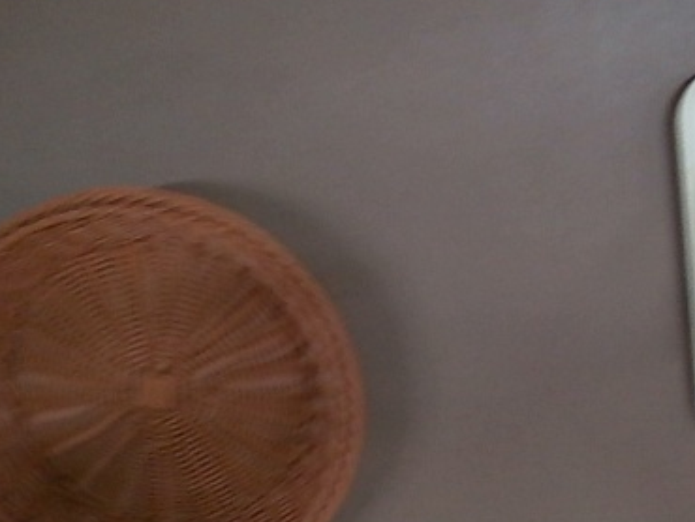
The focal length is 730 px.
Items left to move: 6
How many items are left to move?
There are 6 items left to move.

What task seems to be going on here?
Unclear; no task is plainly visible

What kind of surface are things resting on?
A plain, smooth grey surface

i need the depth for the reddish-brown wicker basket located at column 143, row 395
The reddish-brown wicker basket located at column 143, row 395 sits 0.533 m from the camera.

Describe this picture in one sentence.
A round, reddish-brown woven basket sits at the lower left of a plain grey surface, with the edge of a pale object visible at the right.

